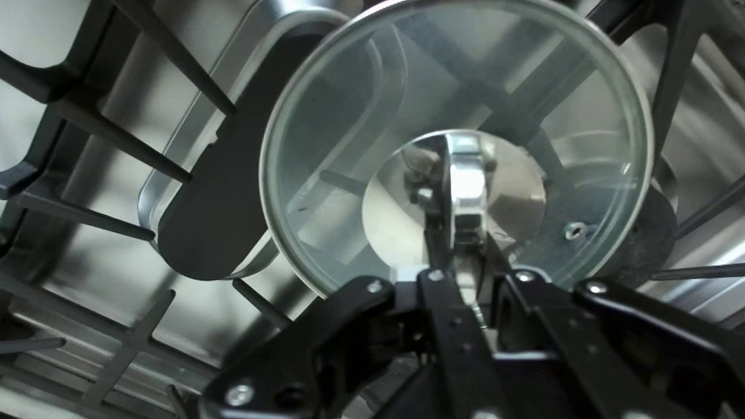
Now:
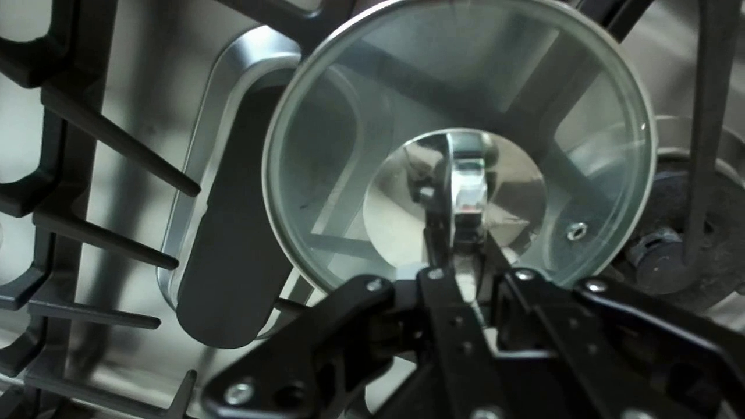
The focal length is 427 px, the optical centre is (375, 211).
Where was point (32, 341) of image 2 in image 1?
[1, 241]
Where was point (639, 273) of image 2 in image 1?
hidden
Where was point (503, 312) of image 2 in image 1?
on the gripper
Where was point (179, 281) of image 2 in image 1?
[163, 209]
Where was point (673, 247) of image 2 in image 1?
hidden
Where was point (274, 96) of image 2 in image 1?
[307, 44]
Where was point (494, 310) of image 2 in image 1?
on the gripper
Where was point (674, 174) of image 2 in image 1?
hidden
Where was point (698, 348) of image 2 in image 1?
on the gripper
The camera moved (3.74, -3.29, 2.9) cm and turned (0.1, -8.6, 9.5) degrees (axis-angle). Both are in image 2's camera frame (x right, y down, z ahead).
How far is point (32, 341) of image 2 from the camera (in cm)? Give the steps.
In image 1: (1, 241)
Lens distortion: small
With the camera's turn undone = (1, 241) rotated by (-0.1, 8.6, -9.5) degrees = (110, 288)
Shift in x = 110 - 32 = 78 px
Pixels from centre = 110 - 375 = -265 px
Depth = (focal length × move right - pixels from centre × move ahead) / shift = (427 × 3.74 - (-265) × 2.9) / 78 = (1596.98 - (-768.5)) / 78 = 2365.48 / 78 = 30.3 cm
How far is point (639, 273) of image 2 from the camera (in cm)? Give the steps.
In image 1: hidden, so can't triangulate
Depth by eye ≈ 26.6 cm
